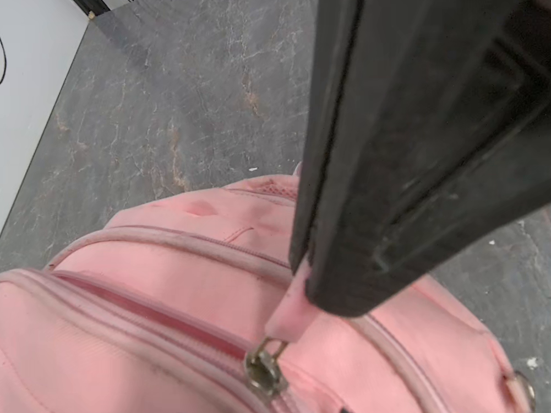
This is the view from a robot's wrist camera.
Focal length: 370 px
[request] depth of the spot at x=213, y=116 relative to the slider located at x=265, y=378, how much more
A: 32.0 centimeters
B: 45.6 centimeters
[reply] A
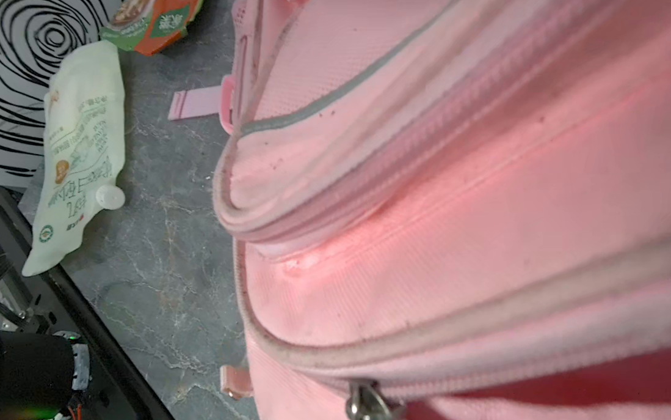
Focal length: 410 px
[request] depth of the snack packet located at x=160, y=7 relative to the spot at x=513, y=291, how much more
A: 22.8 centimeters
B: 35.9 centimeters
[reply] B
